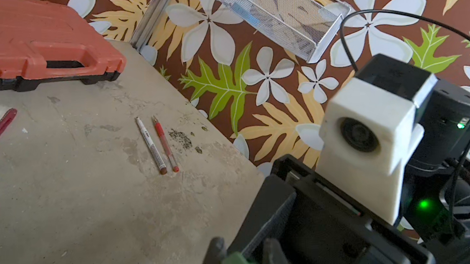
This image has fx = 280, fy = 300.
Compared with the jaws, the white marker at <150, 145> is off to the left.
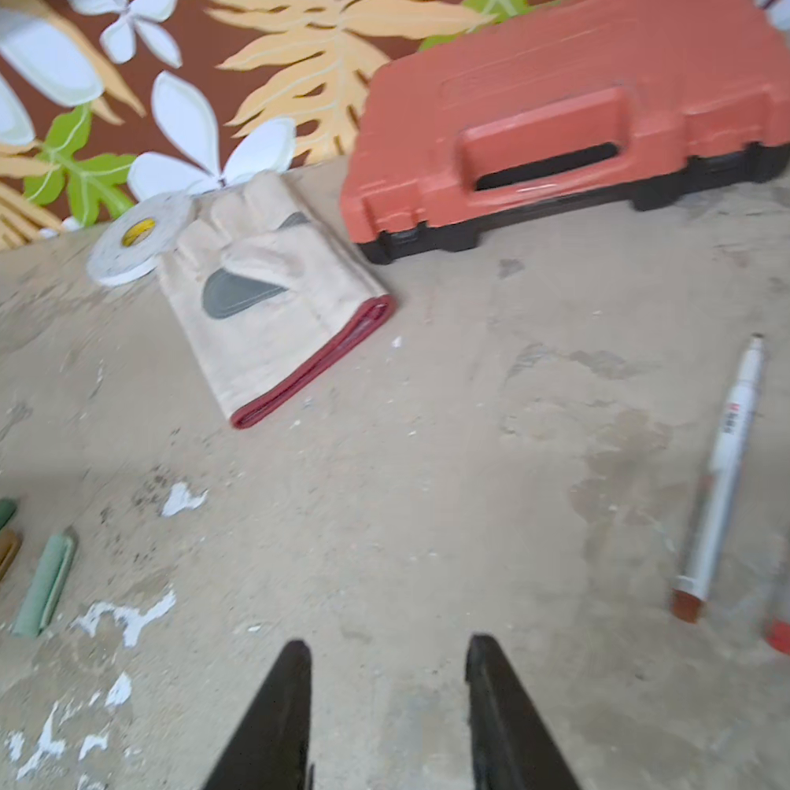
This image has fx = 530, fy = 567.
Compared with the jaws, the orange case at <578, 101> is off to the right.
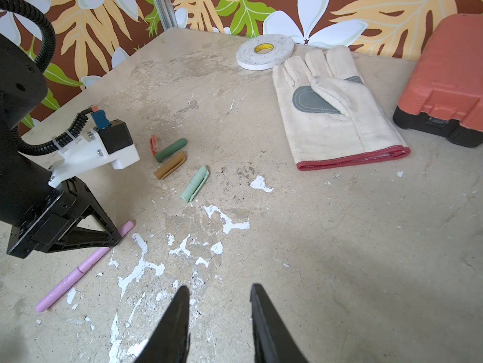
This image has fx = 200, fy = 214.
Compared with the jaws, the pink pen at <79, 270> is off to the left.
